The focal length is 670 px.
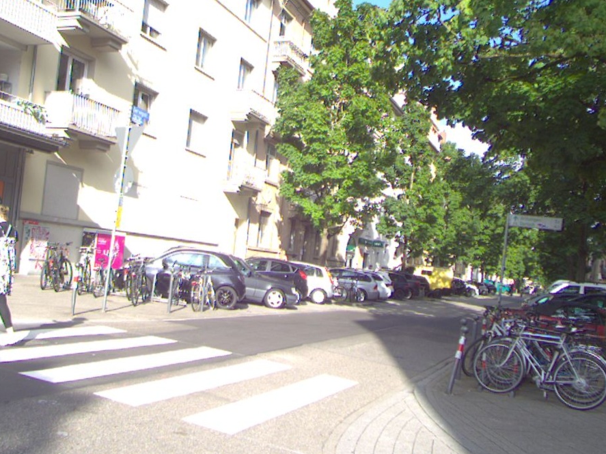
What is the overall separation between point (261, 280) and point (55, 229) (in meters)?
6.53

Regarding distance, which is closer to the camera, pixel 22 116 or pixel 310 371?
pixel 310 371

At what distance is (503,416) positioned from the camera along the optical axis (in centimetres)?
807

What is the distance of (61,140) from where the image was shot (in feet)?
63.1

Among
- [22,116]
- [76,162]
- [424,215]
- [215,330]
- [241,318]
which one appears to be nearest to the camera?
[215,330]

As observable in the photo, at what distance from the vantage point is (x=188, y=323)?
13.2m

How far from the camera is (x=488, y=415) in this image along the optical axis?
8.01 m

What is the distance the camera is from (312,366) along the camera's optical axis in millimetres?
10055

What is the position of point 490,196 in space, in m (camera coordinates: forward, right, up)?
(33.32, 8.79, 1.36)

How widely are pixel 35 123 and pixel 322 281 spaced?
12.3 meters

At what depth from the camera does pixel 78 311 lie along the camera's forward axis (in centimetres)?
1238

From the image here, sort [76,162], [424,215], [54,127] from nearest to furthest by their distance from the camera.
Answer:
1. [54,127]
2. [76,162]
3. [424,215]

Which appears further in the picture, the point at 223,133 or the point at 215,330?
the point at 223,133

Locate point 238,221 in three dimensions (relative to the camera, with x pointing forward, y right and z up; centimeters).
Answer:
(3314, -325, 24)

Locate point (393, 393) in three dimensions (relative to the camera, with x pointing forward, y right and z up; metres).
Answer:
(8.95, 1.17, -2.11)

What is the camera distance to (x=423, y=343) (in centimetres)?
1590

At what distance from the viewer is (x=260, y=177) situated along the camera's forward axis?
34255 millimetres

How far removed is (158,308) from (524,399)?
8.35 metres

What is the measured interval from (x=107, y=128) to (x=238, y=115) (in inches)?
409

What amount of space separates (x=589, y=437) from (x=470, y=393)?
7.16 ft

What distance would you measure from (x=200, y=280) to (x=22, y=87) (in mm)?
7774

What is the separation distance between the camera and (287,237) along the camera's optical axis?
3835 centimetres

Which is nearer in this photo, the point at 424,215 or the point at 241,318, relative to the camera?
the point at 241,318
